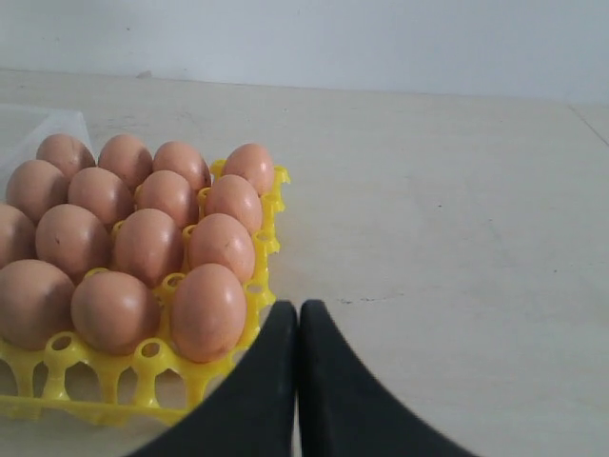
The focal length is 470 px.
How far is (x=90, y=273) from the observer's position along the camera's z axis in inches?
11.42

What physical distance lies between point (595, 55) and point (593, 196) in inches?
10.34

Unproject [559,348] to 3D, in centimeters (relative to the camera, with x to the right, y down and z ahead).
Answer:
(17.3, 9.5, 32.0)

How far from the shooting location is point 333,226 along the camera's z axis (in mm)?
417

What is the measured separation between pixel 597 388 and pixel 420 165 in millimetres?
273

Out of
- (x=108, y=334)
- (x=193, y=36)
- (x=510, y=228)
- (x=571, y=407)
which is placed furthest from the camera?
(x=193, y=36)

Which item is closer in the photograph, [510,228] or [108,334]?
[108,334]

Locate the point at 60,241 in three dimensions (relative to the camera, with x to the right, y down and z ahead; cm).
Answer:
(-14.7, 2.0, 28.7)

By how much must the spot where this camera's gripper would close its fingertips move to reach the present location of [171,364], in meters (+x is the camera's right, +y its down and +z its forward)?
(-0.070, 0.051, 0.132)

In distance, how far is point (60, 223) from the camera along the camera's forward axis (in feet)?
0.95

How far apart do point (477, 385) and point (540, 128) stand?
41.8 centimetres

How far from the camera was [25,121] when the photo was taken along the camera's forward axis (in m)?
0.43

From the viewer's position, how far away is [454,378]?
0.30 meters

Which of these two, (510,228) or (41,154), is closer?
(41,154)

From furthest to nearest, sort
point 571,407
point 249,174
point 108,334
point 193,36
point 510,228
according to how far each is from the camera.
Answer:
point 193,36
point 510,228
point 249,174
point 571,407
point 108,334

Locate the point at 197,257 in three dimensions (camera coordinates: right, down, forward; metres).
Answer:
(-0.064, 0.029, 0.283)

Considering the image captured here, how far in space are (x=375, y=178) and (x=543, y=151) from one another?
0.710ft

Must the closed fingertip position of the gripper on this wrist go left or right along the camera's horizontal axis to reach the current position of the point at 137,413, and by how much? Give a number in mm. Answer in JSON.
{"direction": "left", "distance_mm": 85}

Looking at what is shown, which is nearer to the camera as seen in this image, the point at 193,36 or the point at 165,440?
the point at 165,440

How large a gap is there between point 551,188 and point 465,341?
245 millimetres

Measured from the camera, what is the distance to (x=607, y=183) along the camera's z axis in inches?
19.57

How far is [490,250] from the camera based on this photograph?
15.72 inches

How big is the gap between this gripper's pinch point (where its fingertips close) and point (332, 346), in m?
0.03

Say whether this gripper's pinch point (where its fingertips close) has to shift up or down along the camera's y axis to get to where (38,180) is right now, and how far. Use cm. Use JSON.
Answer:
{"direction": "up", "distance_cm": 5.2}

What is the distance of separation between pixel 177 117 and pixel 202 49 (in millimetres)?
125

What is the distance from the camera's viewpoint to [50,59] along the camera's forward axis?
2.124 ft

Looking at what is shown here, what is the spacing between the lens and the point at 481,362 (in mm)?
307
